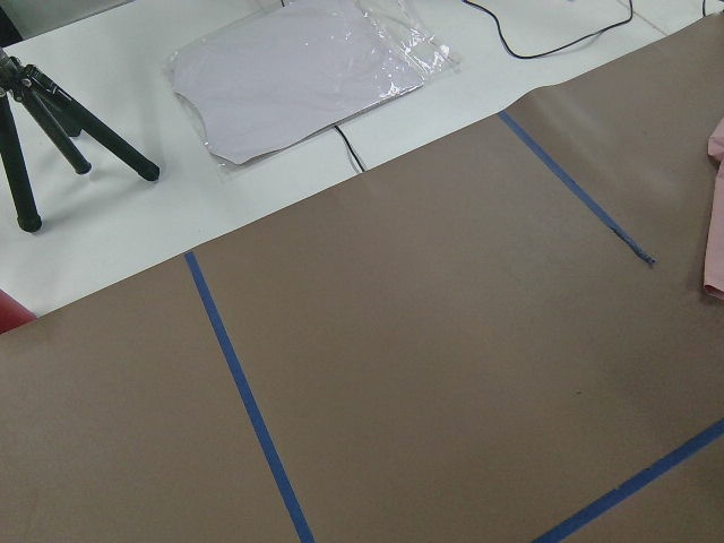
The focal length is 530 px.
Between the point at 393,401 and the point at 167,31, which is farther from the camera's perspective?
the point at 167,31

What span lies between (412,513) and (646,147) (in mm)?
470

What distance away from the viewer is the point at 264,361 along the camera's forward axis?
0.49 m

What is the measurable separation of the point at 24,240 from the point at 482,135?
627 millimetres

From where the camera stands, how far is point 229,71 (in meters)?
0.85

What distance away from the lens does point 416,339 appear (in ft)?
1.62

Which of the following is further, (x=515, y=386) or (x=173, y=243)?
(x=173, y=243)

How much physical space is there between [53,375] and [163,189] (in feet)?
1.09

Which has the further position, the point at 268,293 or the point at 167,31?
the point at 167,31

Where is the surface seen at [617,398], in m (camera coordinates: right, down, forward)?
(0.219, 0.107, 0.453)

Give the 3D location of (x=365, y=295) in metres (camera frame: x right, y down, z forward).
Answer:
(0.003, 0.021, 0.522)

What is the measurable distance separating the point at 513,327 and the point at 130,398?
36.0 cm

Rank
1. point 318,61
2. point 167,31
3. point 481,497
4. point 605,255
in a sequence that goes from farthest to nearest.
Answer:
1. point 167,31
2. point 318,61
3. point 605,255
4. point 481,497

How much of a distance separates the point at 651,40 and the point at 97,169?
0.89 metres

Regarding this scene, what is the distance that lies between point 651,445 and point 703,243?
0.22 meters

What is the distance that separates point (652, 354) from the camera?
0.47m

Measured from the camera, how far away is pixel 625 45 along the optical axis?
2.765 feet

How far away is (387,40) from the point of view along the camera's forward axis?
877 mm

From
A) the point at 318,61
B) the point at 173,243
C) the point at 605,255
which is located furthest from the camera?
the point at 318,61

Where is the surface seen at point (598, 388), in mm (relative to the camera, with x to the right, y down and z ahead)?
(206, 99, 458)

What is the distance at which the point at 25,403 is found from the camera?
0.49 m

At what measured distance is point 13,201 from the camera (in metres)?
0.77

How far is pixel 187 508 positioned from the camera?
1.416 ft
